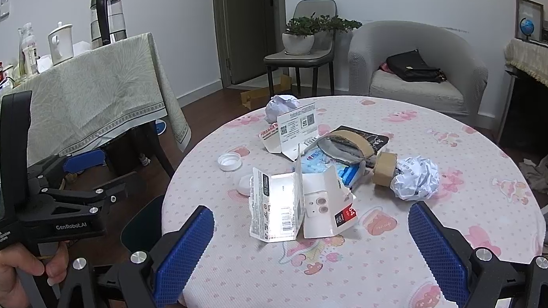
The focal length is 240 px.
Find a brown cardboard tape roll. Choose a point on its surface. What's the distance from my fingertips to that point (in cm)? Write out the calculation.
Where the fingertips would meet: at (311, 201), depth ≈ 12.9 cm
Brown cardboard tape roll: at (386, 160), depth ≈ 23.9 cm
Forward = object depth - fingertip depth = 23.9 - 12.9 = 11.0 cm
Right of the fingertips ≈ 7.7 cm
Down from the fingertips ≈ -1.1 cm
Distance = √(forward² + right² + down²) = √(11.0² + 7.7² + (-1.1)²) = 13.5 cm
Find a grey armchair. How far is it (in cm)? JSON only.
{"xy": [456, 98], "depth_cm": 100.5}
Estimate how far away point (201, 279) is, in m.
0.157
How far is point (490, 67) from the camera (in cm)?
128.7
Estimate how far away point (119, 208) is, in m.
0.882
